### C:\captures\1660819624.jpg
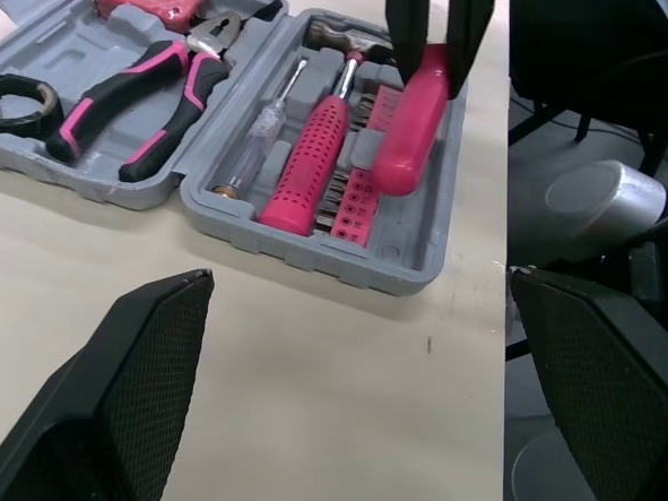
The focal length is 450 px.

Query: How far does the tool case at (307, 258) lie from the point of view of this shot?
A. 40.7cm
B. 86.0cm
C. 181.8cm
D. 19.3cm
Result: D. 19.3cm
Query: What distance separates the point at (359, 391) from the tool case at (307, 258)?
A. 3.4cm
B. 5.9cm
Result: B. 5.9cm
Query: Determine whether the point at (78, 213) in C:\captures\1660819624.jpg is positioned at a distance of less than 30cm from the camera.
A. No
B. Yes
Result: B. Yes
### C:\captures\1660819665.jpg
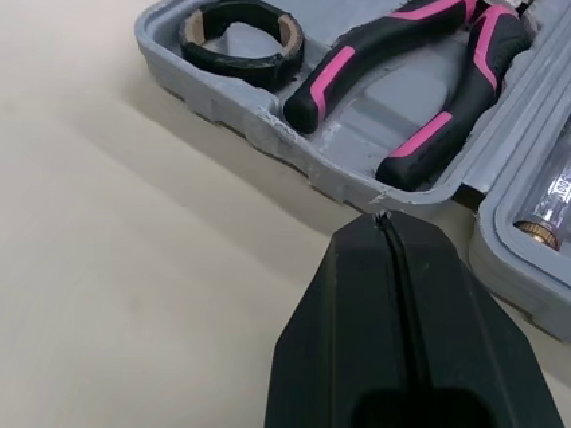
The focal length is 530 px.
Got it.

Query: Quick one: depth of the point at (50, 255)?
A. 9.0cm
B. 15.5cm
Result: B. 15.5cm
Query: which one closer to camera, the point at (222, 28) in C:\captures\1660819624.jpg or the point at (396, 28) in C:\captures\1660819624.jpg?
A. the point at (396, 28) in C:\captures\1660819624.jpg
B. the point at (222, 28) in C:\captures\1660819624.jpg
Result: A. the point at (396, 28) in C:\captures\1660819624.jpg
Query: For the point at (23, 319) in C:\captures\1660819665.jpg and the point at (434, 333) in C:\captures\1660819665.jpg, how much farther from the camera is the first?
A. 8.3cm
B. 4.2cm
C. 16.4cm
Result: A. 8.3cm
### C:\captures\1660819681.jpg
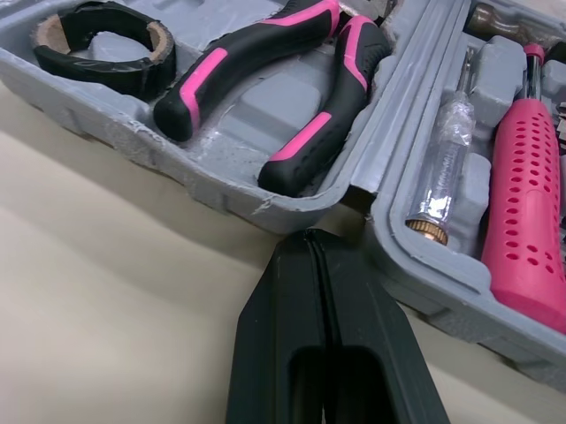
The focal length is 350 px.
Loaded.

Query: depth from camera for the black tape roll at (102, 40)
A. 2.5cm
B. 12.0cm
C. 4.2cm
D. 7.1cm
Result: B. 12.0cm
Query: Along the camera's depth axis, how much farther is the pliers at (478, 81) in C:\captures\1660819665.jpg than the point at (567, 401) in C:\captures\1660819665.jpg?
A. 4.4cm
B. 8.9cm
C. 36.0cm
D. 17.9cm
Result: A. 4.4cm
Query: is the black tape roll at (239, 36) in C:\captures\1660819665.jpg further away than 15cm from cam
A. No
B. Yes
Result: B. Yes
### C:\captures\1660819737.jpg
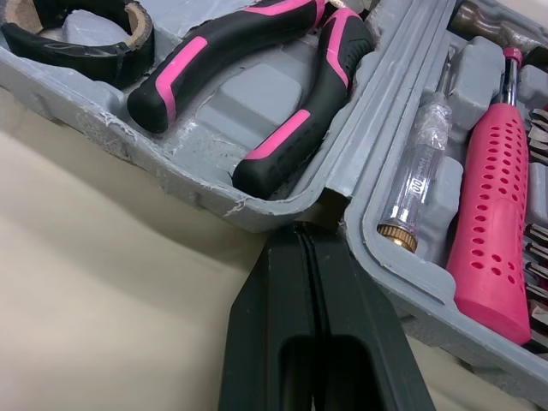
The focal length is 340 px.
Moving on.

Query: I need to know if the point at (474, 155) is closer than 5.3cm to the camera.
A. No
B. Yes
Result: A. No
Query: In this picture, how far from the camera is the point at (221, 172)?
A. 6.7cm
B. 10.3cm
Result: B. 10.3cm
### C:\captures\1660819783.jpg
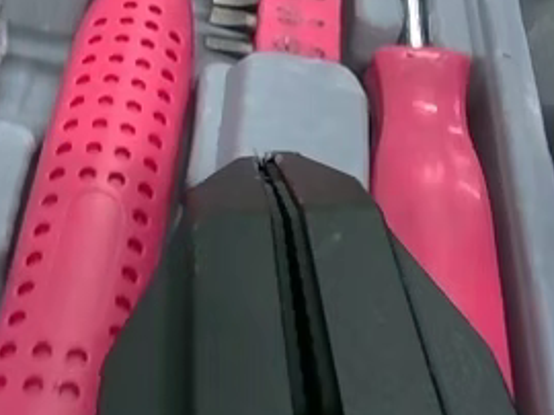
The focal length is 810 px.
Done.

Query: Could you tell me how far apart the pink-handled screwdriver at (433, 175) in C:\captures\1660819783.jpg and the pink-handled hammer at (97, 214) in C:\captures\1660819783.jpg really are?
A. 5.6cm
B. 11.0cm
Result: A. 5.6cm
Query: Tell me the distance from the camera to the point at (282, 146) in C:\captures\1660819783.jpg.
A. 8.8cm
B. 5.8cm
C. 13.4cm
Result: C. 13.4cm
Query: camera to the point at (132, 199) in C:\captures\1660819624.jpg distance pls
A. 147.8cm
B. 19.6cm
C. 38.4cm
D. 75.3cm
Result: B. 19.6cm
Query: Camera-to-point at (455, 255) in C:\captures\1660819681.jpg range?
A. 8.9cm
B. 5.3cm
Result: A. 8.9cm
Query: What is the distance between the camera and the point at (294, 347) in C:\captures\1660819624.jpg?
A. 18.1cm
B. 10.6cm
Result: A. 18.1cm
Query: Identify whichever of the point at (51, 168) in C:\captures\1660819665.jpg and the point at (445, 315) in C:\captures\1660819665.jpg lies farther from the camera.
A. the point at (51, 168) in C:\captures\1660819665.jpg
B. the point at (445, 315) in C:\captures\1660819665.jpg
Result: A. the point at (51, 168) in C:\captures\1660819665.jpg
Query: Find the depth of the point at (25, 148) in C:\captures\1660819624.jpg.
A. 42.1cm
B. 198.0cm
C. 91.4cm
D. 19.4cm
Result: D. 19.4cm
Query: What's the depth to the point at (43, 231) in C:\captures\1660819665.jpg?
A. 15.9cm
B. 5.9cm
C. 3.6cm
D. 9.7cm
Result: A. 15.9cm
